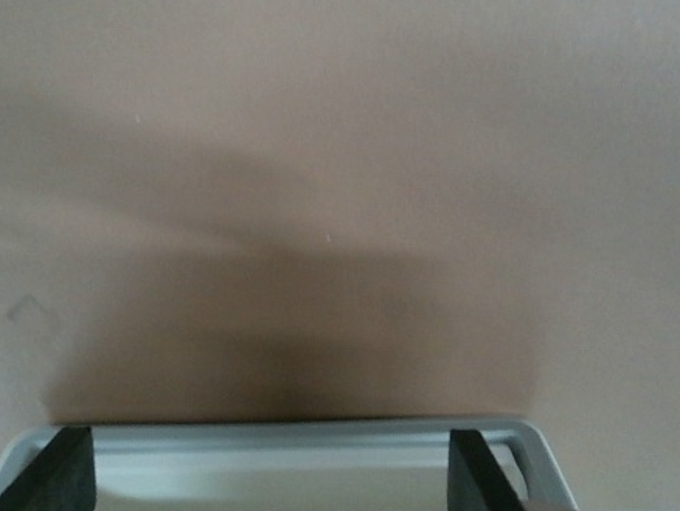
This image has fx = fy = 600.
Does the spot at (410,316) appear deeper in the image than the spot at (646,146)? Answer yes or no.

Yes

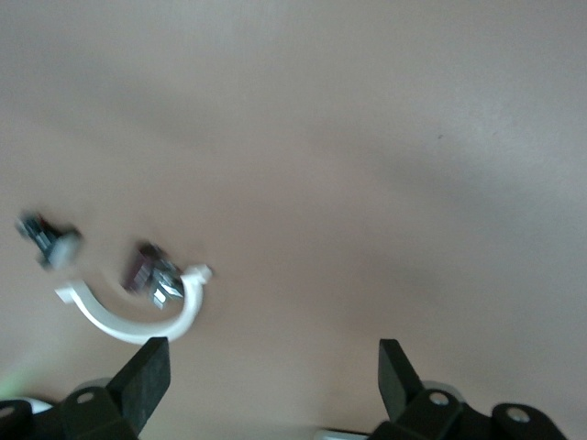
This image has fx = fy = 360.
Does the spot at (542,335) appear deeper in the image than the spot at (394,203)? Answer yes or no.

Yes

